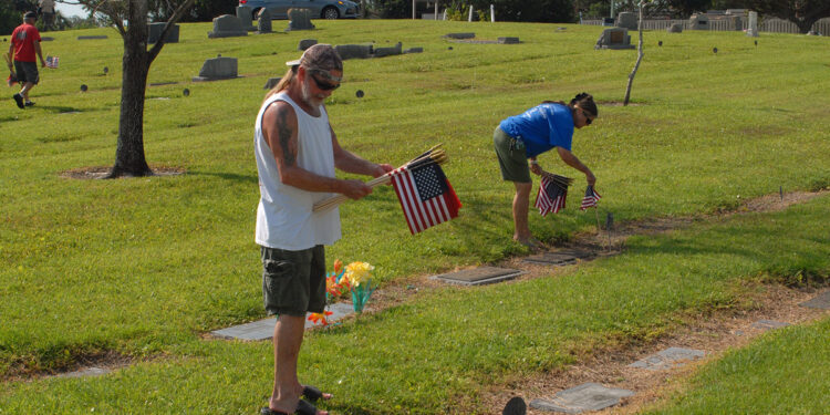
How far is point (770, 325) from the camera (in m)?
7.055
